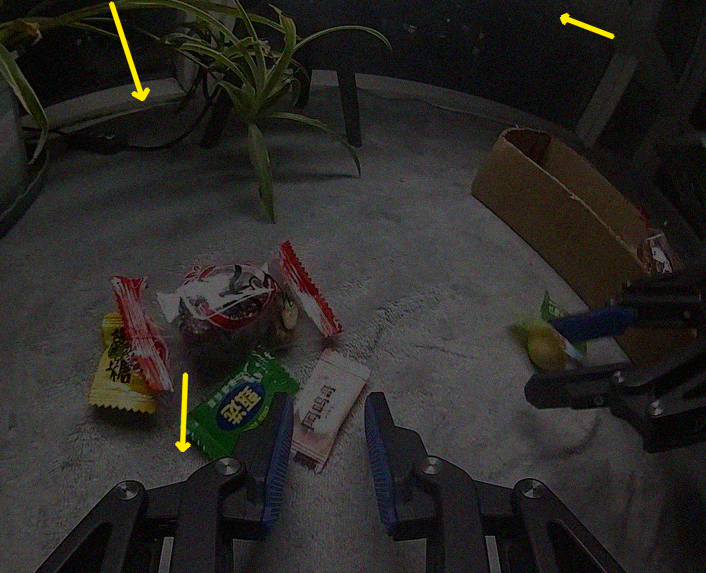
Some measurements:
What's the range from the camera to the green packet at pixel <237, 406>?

Somewhere near 0.112 m.

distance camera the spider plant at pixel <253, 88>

0.172 m or so.

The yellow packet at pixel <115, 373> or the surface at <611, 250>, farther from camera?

It's the surface at <611, 250>.

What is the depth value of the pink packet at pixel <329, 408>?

0.125 m, roughly.

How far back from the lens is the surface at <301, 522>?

That's 0.098 m.

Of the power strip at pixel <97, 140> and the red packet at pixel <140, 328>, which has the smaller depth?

Looks like the red packet.

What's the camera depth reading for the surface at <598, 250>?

Close to 0.201 m.

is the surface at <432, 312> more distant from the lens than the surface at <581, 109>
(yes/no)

No

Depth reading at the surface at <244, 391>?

The depth is 0.115 m.

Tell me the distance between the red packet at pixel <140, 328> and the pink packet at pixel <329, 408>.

About 0.080 m apart.

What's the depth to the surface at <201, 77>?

Depth: 0.190 m.

